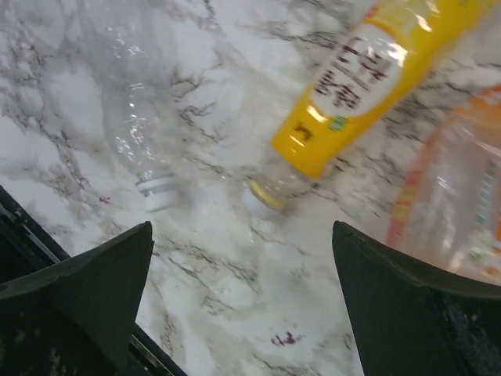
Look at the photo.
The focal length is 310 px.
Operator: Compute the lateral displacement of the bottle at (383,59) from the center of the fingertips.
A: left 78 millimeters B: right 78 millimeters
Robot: B
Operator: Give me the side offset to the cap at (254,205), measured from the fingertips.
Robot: right 7 millimeters
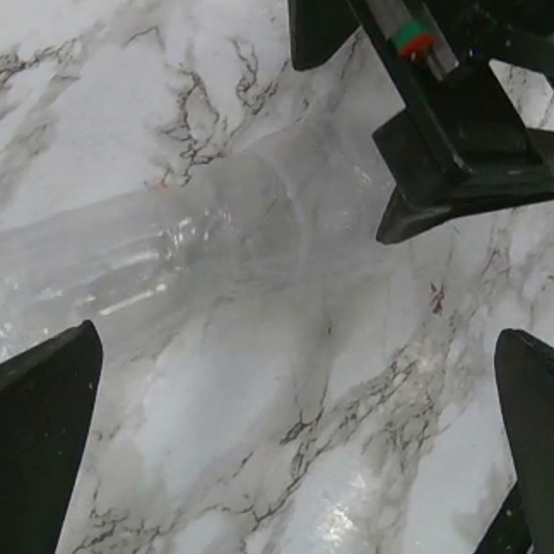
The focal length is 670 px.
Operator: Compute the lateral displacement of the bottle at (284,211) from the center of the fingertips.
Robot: left 12 millimeters
